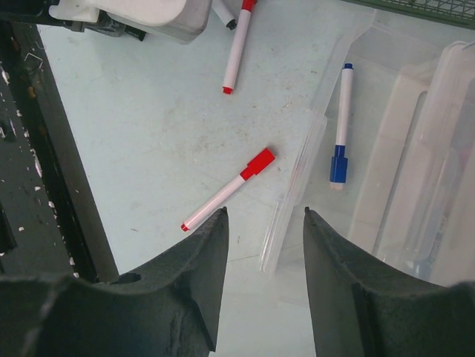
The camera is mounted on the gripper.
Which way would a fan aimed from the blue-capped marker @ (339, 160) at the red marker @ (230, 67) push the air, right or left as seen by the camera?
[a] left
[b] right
[a]
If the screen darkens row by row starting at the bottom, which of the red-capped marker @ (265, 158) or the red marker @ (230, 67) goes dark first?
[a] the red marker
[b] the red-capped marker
[b]
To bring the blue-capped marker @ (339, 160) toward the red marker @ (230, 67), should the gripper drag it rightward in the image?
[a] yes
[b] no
[b]
